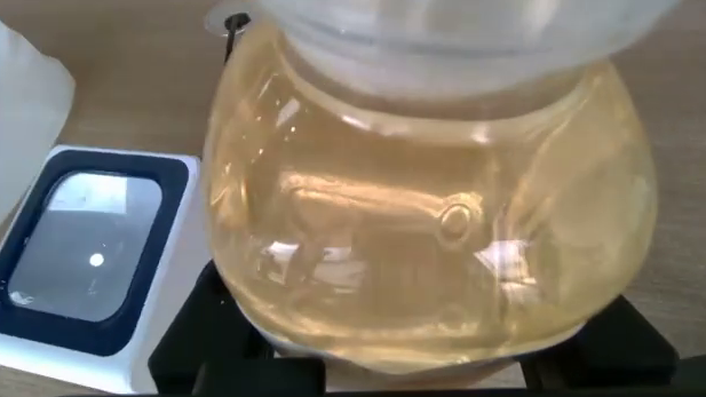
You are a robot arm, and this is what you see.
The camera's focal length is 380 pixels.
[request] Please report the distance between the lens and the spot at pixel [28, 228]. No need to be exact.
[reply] 19 cm.
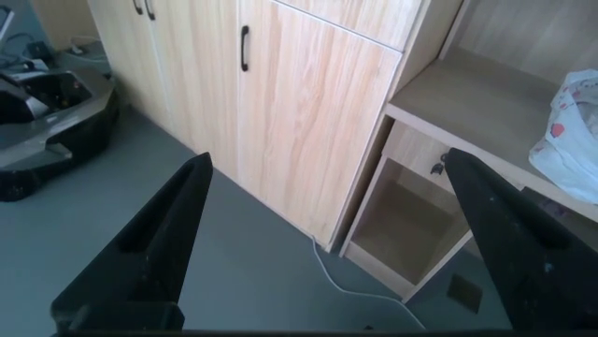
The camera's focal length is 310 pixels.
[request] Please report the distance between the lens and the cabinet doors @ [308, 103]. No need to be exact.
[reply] 77 cm.
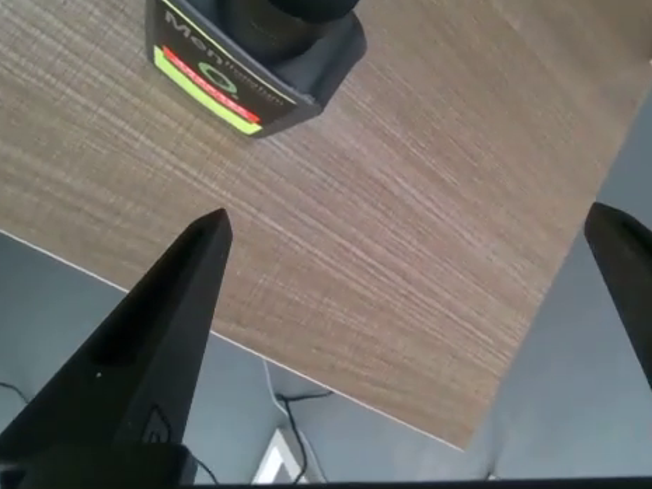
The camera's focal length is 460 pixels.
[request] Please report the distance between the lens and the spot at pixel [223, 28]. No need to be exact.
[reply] 15 cm.
